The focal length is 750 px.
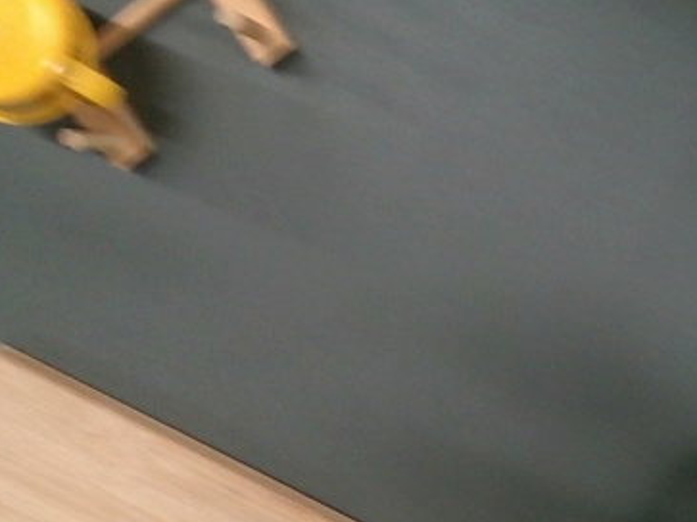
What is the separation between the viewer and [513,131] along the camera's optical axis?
0.388 m

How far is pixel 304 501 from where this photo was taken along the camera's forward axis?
0.437 m

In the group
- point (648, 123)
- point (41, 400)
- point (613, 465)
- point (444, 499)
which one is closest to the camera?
point (648, 123)

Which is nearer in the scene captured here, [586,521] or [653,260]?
[653,260]

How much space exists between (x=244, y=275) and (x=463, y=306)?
0.127 m

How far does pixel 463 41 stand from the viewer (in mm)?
389

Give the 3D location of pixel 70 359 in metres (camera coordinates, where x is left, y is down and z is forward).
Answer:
(0.170, 0.061, 0.470)

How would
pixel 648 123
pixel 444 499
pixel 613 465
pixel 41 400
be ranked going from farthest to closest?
pixel 41 400
pixel 444 499
pixel 613 465
pixel 648 123

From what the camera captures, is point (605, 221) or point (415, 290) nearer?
point (605, 221)

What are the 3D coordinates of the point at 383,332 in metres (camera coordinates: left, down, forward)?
(-0.020, 0.041, 0.419)

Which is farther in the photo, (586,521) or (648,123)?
(586,521)

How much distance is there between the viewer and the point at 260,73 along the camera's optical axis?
16.45 inches

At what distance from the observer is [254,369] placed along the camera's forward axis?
0.441 meters

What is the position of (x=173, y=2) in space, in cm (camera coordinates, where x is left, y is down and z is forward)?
(9.5, -14.1, 42.4)

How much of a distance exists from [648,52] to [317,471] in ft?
0.967

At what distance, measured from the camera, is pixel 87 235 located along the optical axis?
45.5 centimetres

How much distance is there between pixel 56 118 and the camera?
0.450 metres

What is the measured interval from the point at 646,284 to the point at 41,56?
0.310 meters

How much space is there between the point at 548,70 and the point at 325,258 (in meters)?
0.156

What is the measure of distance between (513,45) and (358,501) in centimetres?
27.2

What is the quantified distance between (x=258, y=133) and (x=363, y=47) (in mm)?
75

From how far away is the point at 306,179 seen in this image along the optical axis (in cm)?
41.9

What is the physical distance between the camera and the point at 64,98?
388 millimetres
